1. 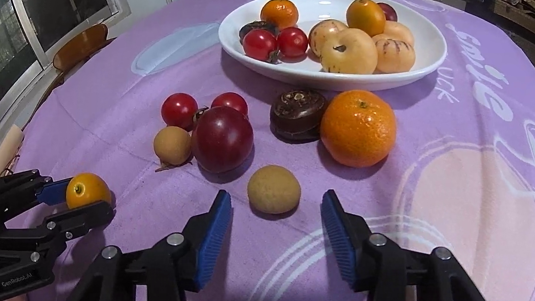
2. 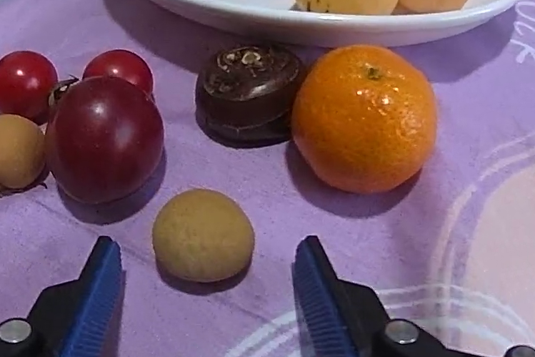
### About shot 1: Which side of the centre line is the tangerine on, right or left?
Right

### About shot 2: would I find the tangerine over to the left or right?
Right

